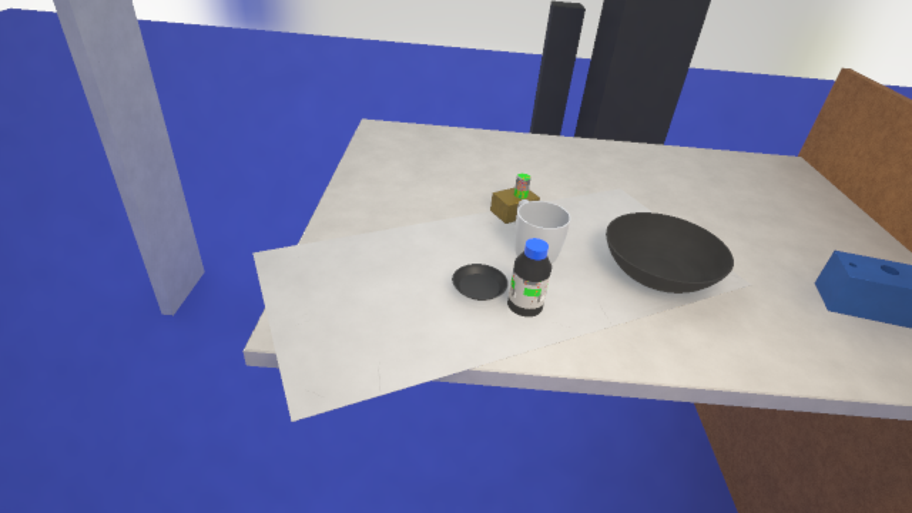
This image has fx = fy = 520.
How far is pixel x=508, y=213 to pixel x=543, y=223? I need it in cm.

7

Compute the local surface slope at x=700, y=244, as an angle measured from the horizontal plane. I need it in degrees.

57

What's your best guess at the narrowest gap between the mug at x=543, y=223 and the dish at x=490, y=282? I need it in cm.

6

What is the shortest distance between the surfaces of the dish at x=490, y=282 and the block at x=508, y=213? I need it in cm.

14

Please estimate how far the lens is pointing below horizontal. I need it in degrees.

36

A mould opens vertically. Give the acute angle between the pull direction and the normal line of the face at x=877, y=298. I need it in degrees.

90

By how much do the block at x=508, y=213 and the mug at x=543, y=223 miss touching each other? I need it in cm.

2

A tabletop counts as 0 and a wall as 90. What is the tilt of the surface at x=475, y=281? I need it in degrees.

1

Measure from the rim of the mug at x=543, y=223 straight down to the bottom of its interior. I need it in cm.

7

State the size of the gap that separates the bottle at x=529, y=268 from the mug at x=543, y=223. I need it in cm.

6

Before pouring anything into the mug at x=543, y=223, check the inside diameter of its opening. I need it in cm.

8

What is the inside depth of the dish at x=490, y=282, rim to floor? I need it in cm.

1

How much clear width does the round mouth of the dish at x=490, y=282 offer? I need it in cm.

8

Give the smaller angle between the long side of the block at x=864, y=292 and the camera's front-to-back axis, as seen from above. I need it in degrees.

78

